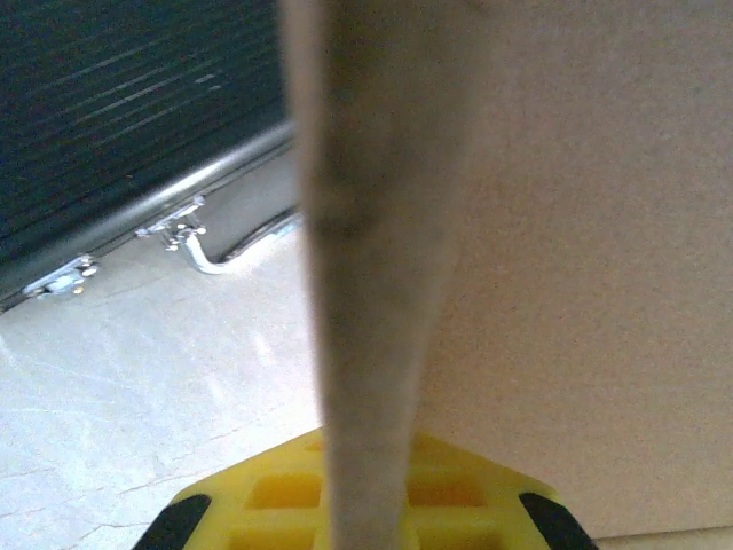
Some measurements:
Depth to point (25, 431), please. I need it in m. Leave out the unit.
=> 0.21
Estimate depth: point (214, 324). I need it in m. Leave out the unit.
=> 0.24
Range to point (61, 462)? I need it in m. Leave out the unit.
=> 0.21
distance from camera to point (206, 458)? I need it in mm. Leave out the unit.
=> 237
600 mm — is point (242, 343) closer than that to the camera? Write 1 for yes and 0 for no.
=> 1
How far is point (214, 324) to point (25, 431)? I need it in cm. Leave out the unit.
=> 10
